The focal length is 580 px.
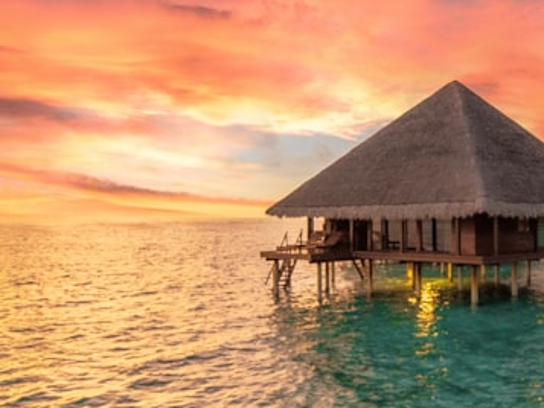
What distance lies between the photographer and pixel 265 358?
18444 millimetres

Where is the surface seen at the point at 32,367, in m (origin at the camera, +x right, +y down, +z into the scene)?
(-6.67, 5.06, 20.44)

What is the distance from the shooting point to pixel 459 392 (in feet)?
41.8

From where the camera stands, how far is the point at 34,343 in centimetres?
2489

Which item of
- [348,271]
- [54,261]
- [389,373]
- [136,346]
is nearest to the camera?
[389,373]

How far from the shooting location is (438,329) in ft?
65.1

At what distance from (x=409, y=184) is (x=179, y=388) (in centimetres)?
1141

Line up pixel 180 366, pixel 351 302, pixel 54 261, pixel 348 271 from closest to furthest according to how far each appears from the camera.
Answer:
1. pixel 180 366
2. pixel 351 302
3. pixel 348 271
4. pixel 54 261

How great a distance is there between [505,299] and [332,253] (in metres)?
8.34

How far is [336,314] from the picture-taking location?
82.8 ft

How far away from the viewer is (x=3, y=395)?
1738 centimetres

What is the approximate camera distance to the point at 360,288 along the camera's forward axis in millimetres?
33396

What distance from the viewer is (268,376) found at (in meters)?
16.2

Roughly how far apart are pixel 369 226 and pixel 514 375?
13.3 meters

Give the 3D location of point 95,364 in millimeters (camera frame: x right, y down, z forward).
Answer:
(-4911, 5018, 20080)

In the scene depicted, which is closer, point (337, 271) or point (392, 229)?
point (392, 229)

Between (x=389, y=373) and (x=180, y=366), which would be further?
(x=180, y=366)

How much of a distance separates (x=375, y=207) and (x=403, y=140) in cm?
422

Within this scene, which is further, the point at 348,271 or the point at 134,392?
the point at 348,271

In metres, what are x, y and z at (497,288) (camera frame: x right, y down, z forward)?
(11.47, 4.41, 27.38)

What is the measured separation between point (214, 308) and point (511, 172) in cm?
1693

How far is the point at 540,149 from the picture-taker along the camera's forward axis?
80.5 feet

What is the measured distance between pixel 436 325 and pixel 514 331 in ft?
10.0
